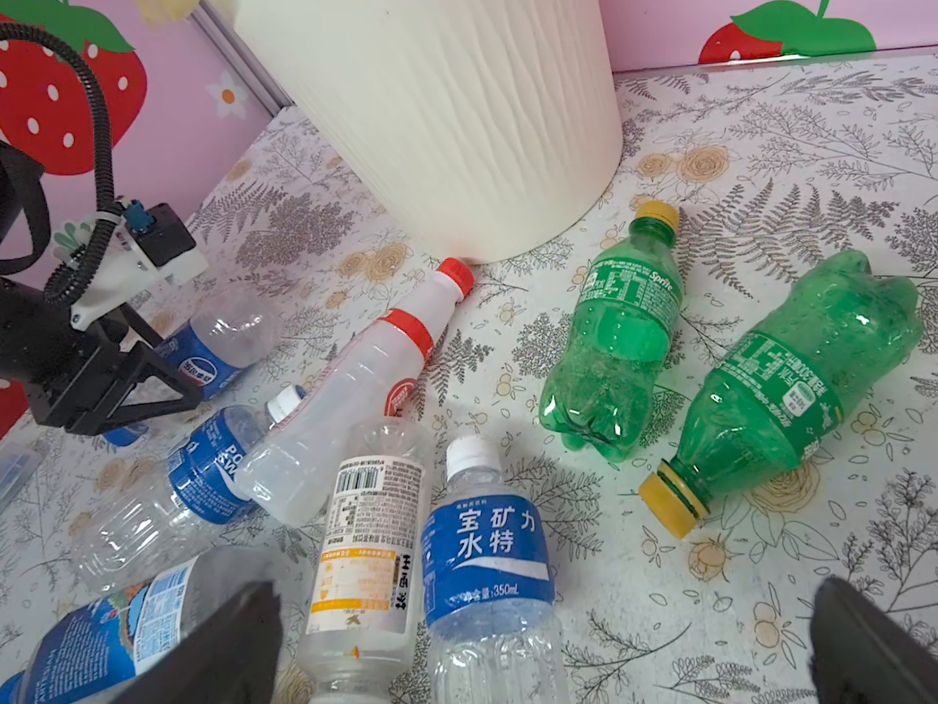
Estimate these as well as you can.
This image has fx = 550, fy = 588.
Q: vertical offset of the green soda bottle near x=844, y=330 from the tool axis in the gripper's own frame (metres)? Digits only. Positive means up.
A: -0.040
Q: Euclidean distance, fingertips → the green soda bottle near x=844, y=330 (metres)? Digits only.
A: 0.222
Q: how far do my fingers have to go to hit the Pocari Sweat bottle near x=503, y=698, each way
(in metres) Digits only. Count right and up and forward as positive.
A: -0.015, -0.150, +0.070
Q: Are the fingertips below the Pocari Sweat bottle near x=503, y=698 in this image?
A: no
